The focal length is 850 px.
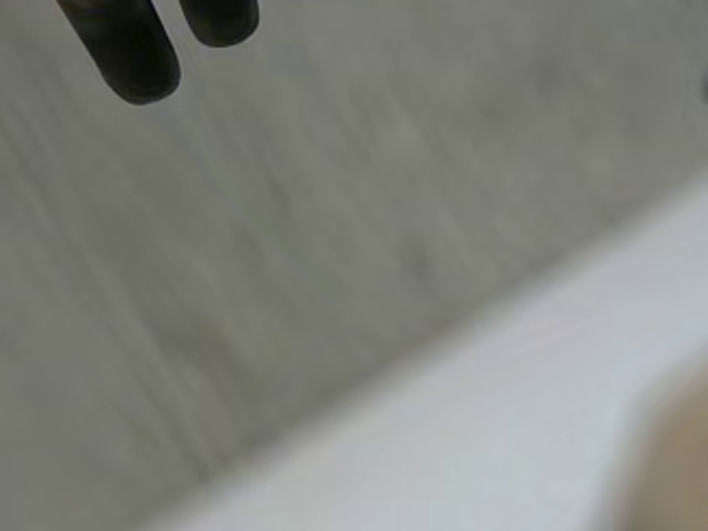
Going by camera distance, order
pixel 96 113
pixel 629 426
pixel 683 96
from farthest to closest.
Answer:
pixel 683 96 > pixel 96 113 > pixel 629 426

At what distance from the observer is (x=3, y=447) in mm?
567

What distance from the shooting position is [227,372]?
2.018 feet

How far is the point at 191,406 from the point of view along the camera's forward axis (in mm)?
606

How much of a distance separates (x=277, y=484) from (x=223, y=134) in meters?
0.252

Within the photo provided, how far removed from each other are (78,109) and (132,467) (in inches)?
9.53

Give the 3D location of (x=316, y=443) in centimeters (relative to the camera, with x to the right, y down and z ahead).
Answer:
(-2.7, 13.1, 63.0)

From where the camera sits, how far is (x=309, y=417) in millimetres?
632

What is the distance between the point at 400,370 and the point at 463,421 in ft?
0.286

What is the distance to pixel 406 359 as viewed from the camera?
66.0 cm

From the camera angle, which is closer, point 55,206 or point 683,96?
point 55,206

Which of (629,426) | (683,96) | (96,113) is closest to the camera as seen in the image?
(629,426)

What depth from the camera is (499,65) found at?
703 millimetres

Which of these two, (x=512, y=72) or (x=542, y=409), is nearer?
(x=542, y=409)

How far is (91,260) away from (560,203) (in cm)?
37.3

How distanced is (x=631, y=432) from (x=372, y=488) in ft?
0.584

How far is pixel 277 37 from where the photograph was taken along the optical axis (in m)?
0.642

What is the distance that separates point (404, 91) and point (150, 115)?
0.631 ft

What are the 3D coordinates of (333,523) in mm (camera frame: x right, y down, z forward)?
(-12, 164, 540)

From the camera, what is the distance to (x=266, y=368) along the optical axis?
624 mm

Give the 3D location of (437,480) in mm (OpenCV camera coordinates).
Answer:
(53, 137, 533)

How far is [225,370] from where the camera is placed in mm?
615
